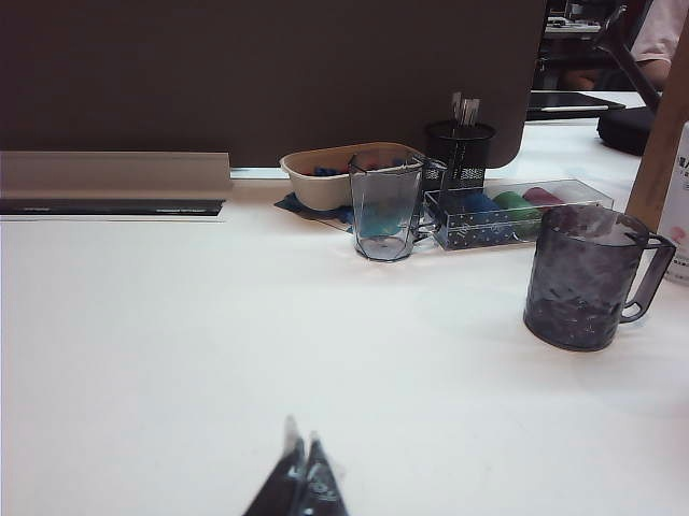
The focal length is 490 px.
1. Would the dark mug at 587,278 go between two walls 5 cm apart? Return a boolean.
False
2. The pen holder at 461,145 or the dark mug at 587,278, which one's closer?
dark mug
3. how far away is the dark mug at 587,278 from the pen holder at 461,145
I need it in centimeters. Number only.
30
